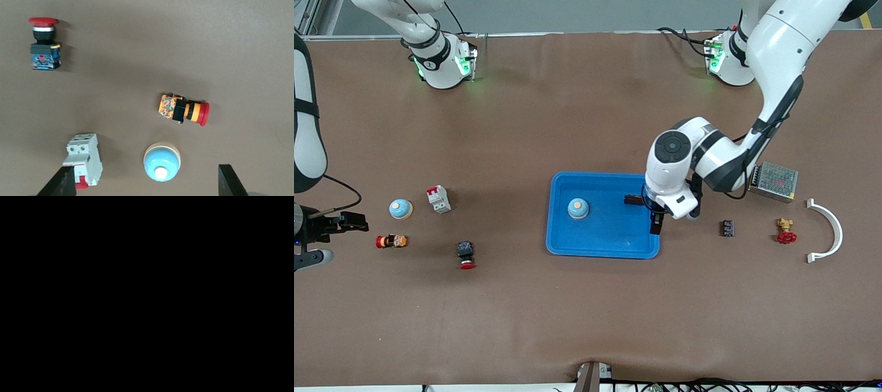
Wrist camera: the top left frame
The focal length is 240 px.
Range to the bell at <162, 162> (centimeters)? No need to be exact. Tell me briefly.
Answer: Close to 40 centimetres.
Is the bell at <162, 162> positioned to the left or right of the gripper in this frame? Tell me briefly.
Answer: Right.
